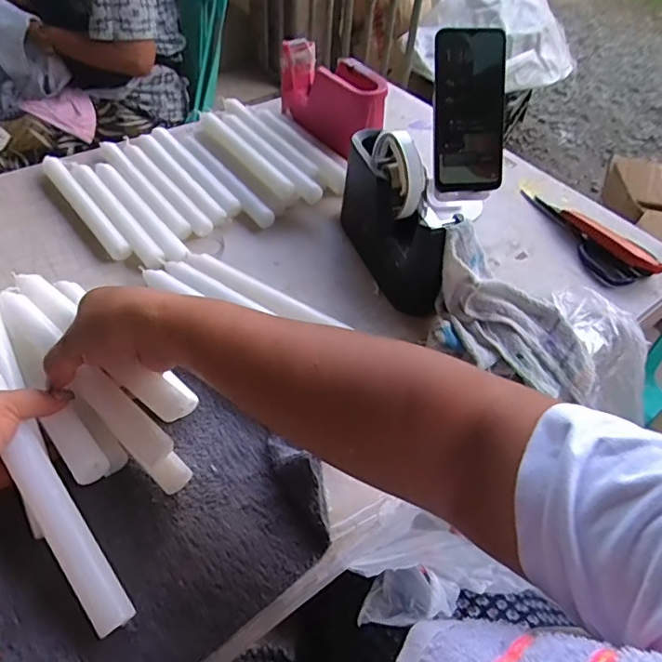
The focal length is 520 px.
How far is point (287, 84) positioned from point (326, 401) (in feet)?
1.915

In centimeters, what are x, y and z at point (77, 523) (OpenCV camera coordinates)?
(-16.0, 12.2, 33.0)

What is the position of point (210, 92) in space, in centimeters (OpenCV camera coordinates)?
(-27.7, -54.9, 120.7)

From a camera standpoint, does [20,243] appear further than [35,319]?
Yes

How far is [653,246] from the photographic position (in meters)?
0.594

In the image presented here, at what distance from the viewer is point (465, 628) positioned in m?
0.228

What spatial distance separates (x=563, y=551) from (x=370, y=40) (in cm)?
203.0

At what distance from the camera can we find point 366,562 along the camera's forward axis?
1.304 feet

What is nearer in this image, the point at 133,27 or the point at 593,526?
the point at 593,526

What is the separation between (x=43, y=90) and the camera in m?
1.085

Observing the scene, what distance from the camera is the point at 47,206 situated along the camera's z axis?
59.2 centimetres

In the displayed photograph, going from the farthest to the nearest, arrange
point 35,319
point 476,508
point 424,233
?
point 424,233
point 35,319
point 476,508

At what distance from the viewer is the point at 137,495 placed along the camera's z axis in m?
0.374

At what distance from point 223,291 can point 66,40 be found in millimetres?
831

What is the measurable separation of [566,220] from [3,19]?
103.8 centimetres

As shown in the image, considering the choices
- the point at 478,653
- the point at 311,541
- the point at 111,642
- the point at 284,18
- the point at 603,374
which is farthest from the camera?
the point at 284,18

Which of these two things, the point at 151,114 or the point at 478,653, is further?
the point at 151,114

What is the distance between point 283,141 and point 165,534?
481mm

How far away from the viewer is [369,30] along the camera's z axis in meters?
1.868

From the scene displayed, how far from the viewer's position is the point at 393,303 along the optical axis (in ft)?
1.771

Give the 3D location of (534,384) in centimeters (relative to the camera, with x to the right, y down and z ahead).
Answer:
(17.7, 4.7, 45.7)

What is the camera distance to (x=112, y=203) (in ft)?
1.897
